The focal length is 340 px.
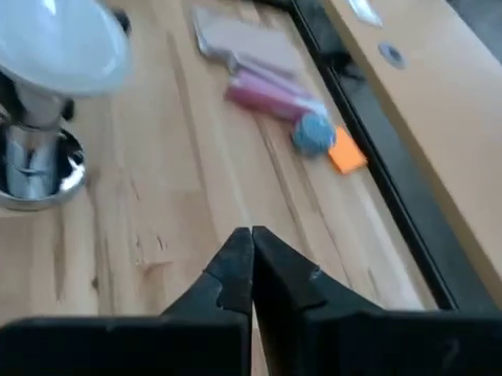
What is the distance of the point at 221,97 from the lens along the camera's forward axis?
506 millimetres

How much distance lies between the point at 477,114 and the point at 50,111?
2.835ft

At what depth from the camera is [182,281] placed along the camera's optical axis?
331mm

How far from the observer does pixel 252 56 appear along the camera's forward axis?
575mm

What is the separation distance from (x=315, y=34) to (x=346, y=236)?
1.486ft

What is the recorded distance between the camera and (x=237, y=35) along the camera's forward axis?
59.8 centimetres

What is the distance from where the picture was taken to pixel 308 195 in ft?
1.582

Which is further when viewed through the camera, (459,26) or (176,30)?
(459,26)

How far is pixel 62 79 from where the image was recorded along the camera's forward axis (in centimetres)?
19.8

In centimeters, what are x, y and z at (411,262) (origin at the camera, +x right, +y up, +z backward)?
(23.0, -10.8, -50.6)

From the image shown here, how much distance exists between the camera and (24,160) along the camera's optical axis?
29.0 centimetres

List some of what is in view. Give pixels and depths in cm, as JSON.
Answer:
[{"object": "round silvery socket", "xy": [31, 178], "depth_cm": 29.7}]

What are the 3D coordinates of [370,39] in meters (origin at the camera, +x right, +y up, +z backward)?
(0.251, 0.319, -0.745)

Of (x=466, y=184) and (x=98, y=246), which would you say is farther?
(x=466, y=184)

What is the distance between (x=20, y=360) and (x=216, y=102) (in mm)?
487

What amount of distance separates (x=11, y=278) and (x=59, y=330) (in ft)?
0.977

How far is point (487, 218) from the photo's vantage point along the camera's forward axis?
0.567 m

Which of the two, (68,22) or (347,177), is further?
(347,177)
